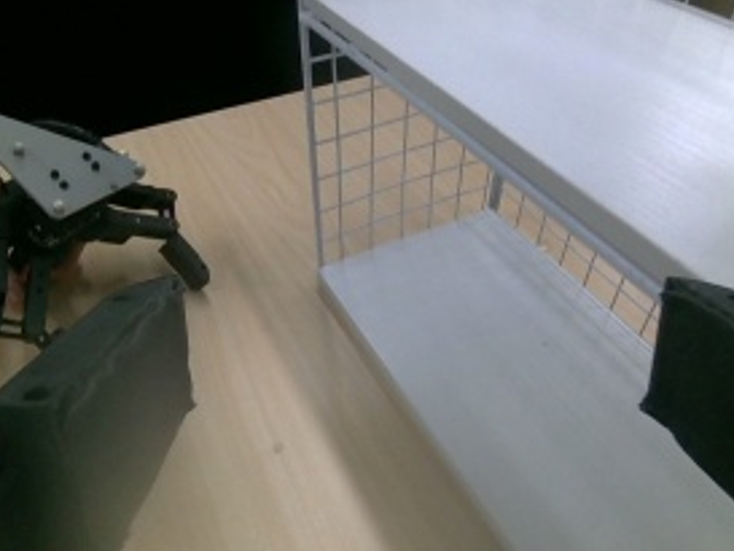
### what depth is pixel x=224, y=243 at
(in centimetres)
46.7 centimetres.

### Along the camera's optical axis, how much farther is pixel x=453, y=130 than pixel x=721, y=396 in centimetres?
13.0 centimetres.

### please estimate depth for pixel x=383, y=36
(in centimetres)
24.4 centimetres.

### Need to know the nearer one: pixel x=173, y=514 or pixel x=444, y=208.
Pixel x=173, y=514.

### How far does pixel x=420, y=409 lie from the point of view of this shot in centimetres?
32.8 centimetres.

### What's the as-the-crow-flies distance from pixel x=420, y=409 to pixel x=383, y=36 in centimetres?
19.6 centimetres.

